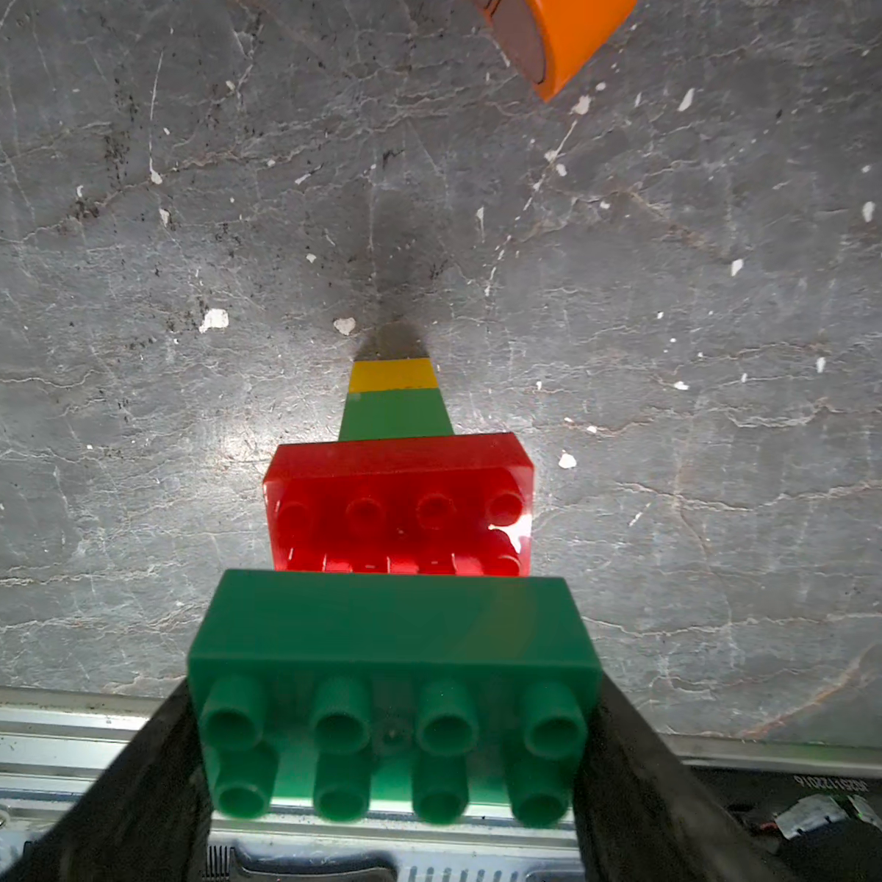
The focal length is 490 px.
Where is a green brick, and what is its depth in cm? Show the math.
Location: (413, 690)
Opposite edges: (192, 693), (594, 703)
Size in the image = sqrt((594 - 192)^2 + (703 - 693)^2) = 402 px
Real size ≈ 6.2 cm
Distance from the camera = focal length * real size / size in the image = 490 * 6.2 / 402 = 7.6 cm
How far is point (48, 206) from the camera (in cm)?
18.1
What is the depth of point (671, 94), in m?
0.175
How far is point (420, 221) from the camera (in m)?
0.187
